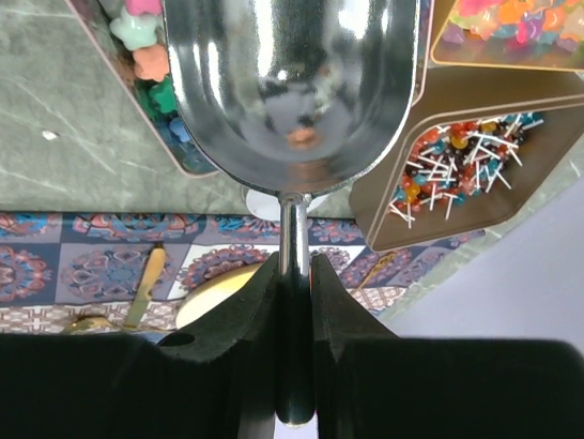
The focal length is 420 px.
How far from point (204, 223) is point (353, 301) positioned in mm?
319

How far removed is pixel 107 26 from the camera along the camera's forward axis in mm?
224

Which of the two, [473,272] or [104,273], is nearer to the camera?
[104,273]

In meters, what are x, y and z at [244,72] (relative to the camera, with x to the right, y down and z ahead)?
(-0.012, -0.038, 0.107)

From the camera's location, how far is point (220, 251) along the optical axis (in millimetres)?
461

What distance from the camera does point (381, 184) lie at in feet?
1.20

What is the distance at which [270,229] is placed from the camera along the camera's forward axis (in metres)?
0.45

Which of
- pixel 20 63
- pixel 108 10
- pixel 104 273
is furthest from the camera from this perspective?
pixel 104 273

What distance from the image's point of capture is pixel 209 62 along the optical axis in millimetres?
106

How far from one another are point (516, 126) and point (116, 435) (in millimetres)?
449

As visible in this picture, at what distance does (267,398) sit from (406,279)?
25.46 inches

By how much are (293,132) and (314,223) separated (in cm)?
34.9

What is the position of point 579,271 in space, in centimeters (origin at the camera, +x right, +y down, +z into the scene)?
(41.4, 7.5, 58.5)

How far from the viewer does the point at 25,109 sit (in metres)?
0.27

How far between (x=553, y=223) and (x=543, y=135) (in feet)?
0.93

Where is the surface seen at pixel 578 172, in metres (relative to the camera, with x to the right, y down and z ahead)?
(0.393, -0.064, 0.553)

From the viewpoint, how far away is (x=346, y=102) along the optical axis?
11.0 cm

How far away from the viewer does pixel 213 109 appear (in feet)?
0.36

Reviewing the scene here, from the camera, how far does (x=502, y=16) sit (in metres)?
0.28

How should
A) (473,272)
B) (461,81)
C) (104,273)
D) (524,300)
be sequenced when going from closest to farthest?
(461,81), (104,273), (524,300), (473,272)

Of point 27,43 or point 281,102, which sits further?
point 27,43

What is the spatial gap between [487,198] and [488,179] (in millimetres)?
32

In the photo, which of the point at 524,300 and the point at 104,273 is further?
the point at 524,300
